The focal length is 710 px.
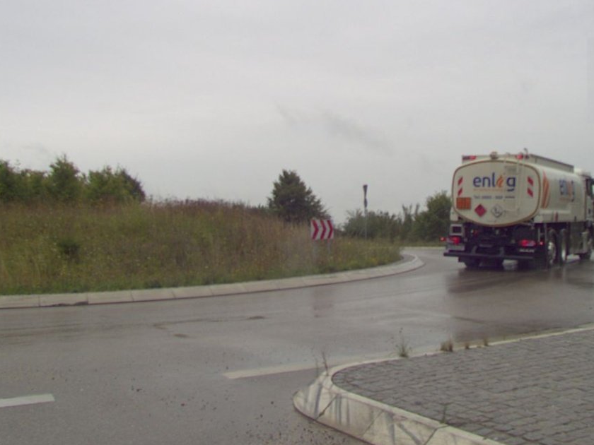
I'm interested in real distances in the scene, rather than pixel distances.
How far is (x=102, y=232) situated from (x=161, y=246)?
157cm

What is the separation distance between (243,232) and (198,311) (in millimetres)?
8982

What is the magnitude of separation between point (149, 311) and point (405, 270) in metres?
8.14

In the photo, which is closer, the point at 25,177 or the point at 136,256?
the point at 136,256

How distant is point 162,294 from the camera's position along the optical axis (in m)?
12.8

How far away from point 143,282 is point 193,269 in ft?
7.08

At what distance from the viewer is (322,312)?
10.9 metres

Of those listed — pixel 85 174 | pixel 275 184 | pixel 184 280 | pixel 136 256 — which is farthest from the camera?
pixel 275 184

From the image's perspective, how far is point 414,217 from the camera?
170ft

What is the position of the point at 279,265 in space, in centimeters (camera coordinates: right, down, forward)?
(-39, 93, 1577)

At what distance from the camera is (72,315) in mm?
10800

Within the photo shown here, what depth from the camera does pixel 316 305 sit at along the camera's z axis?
11627 mm

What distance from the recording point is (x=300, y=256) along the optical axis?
17668 millimetres

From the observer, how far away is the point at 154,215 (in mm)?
19686

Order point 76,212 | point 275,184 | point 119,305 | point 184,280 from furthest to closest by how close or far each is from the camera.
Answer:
point 275,184 → point 76,212 → point 184,280 → point 119,305

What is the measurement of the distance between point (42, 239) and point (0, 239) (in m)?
0.93

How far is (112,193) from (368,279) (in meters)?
10.1

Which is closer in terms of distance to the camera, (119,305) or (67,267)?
(119,305)

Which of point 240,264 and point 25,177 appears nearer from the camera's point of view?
point 240,264

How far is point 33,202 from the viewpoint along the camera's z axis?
21363 millimetres

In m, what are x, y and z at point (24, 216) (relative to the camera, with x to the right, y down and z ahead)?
(-7.17, -0.16, 18.45)

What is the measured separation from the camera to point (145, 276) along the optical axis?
14.2 m

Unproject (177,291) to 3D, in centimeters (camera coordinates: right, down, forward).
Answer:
(-222, 123, 1302)
